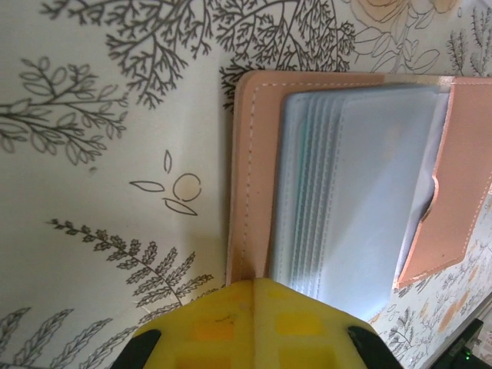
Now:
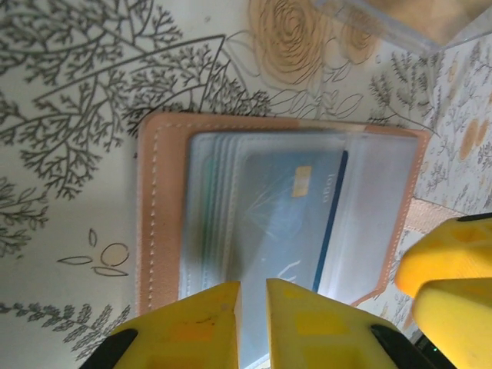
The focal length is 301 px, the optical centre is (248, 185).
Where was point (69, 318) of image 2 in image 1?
[134, 255]
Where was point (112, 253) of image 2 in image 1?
[185, 185]
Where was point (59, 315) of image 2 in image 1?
[125, 250]
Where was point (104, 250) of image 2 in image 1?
[177, 180]
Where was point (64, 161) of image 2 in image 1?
[150, 60]
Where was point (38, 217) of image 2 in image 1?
[116, 124]
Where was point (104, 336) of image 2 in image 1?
[166, 284]
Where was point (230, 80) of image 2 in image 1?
[321, 1]
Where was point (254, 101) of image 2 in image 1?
[341, 33]
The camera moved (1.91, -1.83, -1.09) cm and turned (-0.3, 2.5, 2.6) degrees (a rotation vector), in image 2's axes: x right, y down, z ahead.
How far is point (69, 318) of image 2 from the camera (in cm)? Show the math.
In image 1: (134, 255)
Lens distortion: small
Corrected for the turn = (134, 255) rotated by (0.3, -2.5, -2.6) degrees = (122, 260)
Parallax in y = 260 - 318 = -58 px
Pixels from centre = 260 - 185 = 75 px
Depth = (focal length * move down - pixels from centre * move ahead) / parallax = (301 * (-1.83) - 75 * (-1.09)) / (-58) = (-550.83 - (-81.75)) / (-58) = -469.08 / (-58) = 8.1 cm
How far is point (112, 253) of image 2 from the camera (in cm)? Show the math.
In image 1: (185, 185)
Lens distortion: small
Corrected for the turn = (185, 185) rotated by (0.3, -2.5, -2.6) degrees = (171, 187)
Parallax in y = 187 - 253 = -66 px
Pixels from centre = 187 - 185 = 2 px
Depth = (focal length * move down - pixels from centre * move ahead) / parallax = (301 * (-1.83) - 2 * (-1.09)) / (-66) = (-550.83 - (-2.18)) / (-66) = -548.65 / (-66) = 8.3 cm
